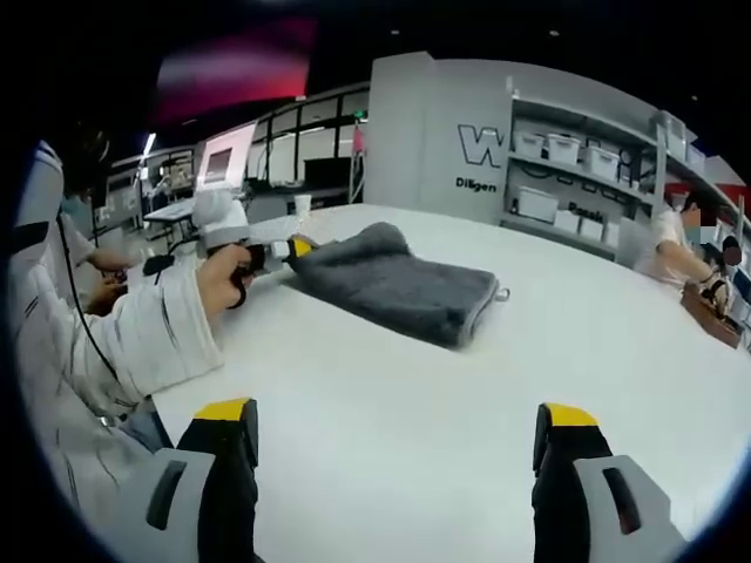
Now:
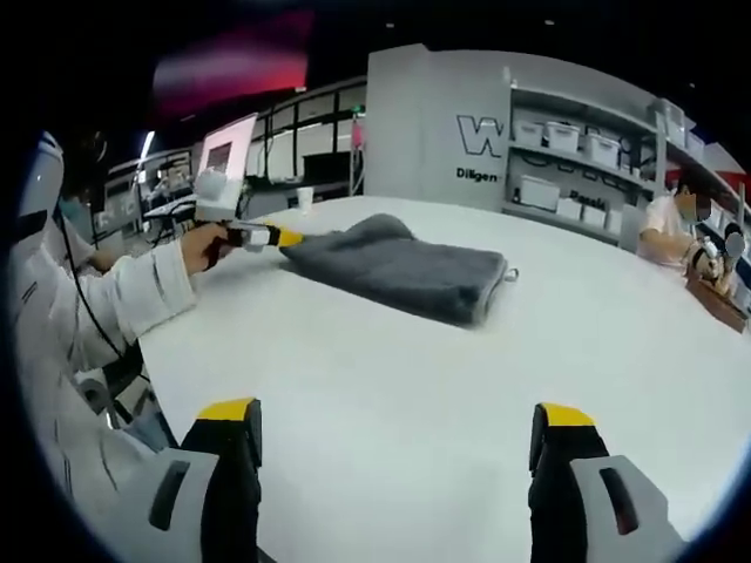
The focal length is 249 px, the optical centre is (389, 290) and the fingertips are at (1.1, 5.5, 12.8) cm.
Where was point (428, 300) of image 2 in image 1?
[418, 321]
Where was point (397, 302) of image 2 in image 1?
[389, 322]
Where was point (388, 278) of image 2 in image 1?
[381, 297]
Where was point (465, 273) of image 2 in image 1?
[455, 294]
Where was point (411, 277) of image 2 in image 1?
[403, 297]
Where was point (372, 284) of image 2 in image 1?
[366, 303]
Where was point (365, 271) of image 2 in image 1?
[359, 289]
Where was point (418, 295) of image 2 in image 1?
[409, 316]
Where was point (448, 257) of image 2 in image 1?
[441, 276]
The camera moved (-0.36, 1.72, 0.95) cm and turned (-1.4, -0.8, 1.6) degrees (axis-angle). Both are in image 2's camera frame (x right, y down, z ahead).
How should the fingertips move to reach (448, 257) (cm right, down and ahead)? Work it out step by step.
Same point in image 1: (441, 276)
Lens distortion: too large to triangulate
Depth ≈ 36.1 cm
Right of the camera ≈ 8.8 cm
Down from the camera ≈ -4.9 cm
Offset = (right, down, depth) − fingertips = (8.8, -4.9, 36.1) − (1.1, 5.5, 12.8) = (7.7, -10.4, 23.3) cm
Would the fingertips close on that exact spot? no
